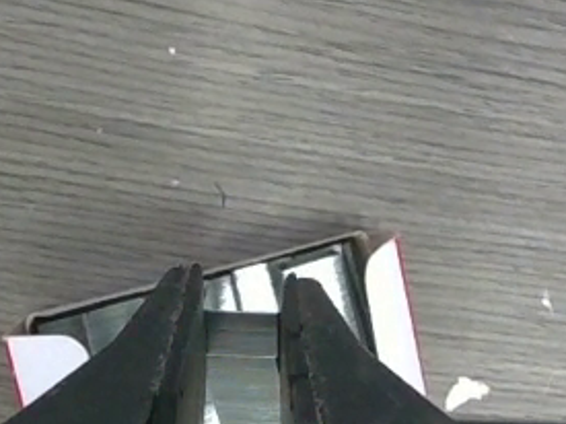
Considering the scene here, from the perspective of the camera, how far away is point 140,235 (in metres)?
0.176

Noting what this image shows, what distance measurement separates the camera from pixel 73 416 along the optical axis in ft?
0.282

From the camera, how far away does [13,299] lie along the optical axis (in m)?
0.170

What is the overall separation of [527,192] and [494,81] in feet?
0.084

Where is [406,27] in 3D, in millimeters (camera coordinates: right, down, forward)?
(26, -39, 186)

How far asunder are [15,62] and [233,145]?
4.5 centimetres

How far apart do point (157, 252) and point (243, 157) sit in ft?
0.084

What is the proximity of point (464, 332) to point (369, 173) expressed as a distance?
4.1 cm

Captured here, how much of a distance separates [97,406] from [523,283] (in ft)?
0.428

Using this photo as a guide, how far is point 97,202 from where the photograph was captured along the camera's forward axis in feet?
0.567

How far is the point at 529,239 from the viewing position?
0.649 ft

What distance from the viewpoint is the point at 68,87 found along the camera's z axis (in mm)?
169

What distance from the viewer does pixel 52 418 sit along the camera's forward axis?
0.086m

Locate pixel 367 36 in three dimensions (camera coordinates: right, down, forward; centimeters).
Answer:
(1.7, -3.6, 18.4)

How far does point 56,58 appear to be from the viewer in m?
0.168

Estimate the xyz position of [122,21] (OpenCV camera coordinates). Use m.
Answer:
(-0.031, -0.037, 0.171)

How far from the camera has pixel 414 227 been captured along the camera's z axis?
191 millimetres
